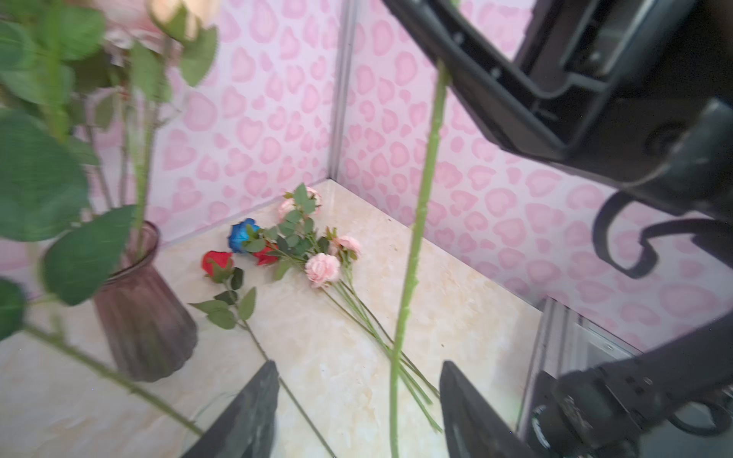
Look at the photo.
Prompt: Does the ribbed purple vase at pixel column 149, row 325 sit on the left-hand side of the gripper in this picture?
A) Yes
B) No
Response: A

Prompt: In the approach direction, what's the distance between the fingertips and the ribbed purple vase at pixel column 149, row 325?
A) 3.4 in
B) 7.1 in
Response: B

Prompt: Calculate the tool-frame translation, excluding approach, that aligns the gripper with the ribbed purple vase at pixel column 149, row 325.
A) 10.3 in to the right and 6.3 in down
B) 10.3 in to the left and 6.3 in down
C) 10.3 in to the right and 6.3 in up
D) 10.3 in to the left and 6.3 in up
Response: B

